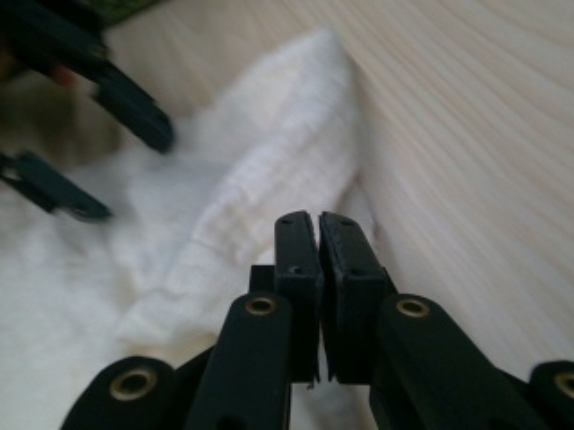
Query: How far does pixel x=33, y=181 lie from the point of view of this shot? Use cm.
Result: Roughly 14.2 cm
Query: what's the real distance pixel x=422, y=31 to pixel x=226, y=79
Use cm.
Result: Roughly 10.2 cm
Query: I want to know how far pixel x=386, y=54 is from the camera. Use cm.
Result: Roughly 19.1 cm
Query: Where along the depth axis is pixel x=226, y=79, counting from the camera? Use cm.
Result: Roughly 20.8 cm
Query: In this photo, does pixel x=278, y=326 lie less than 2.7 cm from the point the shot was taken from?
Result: No
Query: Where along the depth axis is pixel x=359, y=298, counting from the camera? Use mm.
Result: Roughly 71 mm
